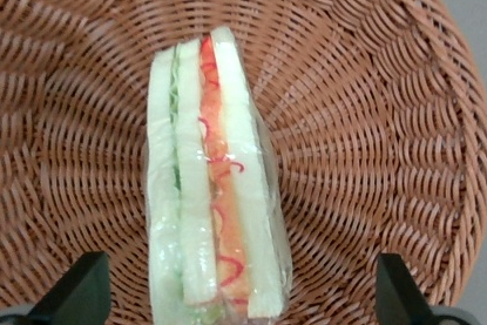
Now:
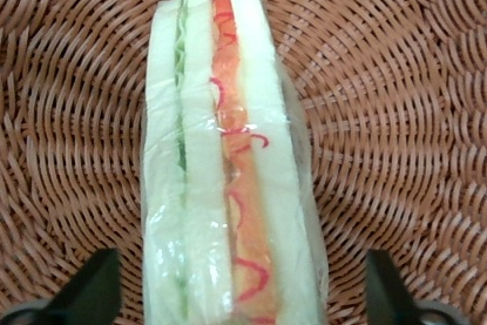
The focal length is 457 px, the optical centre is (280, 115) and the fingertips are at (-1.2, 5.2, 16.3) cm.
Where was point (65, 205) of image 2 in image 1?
[72, 221]
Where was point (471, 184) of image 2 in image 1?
[412, 199]
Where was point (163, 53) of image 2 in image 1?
[160, 96]
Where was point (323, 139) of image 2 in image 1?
[290, 163]
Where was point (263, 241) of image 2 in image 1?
[239, 242]
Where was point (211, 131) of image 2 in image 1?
[200, 160]
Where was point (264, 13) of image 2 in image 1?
[241, 63]
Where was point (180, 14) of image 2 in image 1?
[173, 64]
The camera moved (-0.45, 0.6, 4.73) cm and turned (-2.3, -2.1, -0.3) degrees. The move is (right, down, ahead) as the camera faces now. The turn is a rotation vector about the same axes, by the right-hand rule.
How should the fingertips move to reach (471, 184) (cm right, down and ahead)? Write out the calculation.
In image 1: (412, 199)
Lens distortion: small
With the camera's turn undone = (412, 199) rotated by (2.3, 2.1, 0.3) degrees = (429, 182)
Parallax in x = 429 - 471 = -42 px
Pixels from centre = 429 - 280 = 149 px
Depth = (focal length · move right - pixels from centre · move ahead) / parallax = (457 · (-0.45) - 149 · 4.73) / (-42) = (-205.65 - 704.77) / (-42) = -910.42 / (-42) = 21.7 cm
Right of the camera = (x - centre x) · depth / focal length = (471 - 280) · 21.7 / 457 = 9.1 cm
Down from the camera = (y - centre y) · depth / focal length = (184 - 115) · 21.7 / 457 = 3.3 cm
Offset = (right, down, depth) - fingertips = (9.1, 3.3, 21.7) - (-1.2, 5.2, 16.3) = (10.3, -1.9, 5.4) cm
Between the fingers? no
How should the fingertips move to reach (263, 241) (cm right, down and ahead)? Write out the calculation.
In image 1: (239, 242)
Lens distortion: small
With the camera's turn undone = (239, 242) rotated by (2.3, 2.1, 0.3) degrees = (256, 222)
Parallax in y = 222 - 241 = -19 px
Pixels from centre = 222 - 115 = 107 px
Depth = (focal length · move down - pixels from centre · move ahead) / parallax = (457 · 0.6 - 107 · 4.73) / (-19) = (274.2 - 506.11) / (-19) = -231.91 / (-19) = 12.2 cm
Right of the camera = (x - centre x) · depth / focal length = (263 - 280) · 12.2 / 457 = -0.5 cm
Down from the camera = (y - centre y) · depth / focal length = (241 - 115) · 12.2 / 457 = 3.4 cm
Offset = (right, down, depth) - fingertips = (-0.5, 3.4, 12.2) - (-1.2, 5.2, 16.3) = (0.7, -1.8, -4.1) cm
Between the fingers? no
